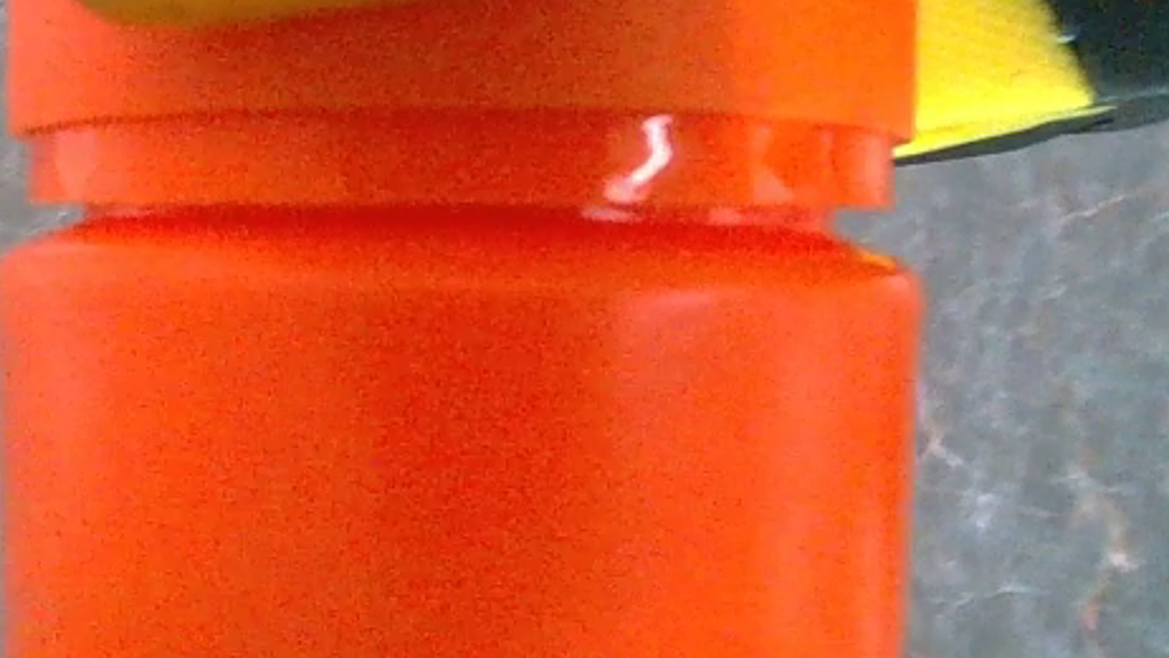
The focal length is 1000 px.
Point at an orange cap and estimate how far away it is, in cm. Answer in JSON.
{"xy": [694, 82], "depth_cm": 4.8}
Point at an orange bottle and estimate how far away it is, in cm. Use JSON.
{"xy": [459, 373], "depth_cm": 4.6}
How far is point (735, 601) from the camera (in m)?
0.05
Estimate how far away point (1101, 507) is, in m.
0.33
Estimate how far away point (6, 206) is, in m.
0.32
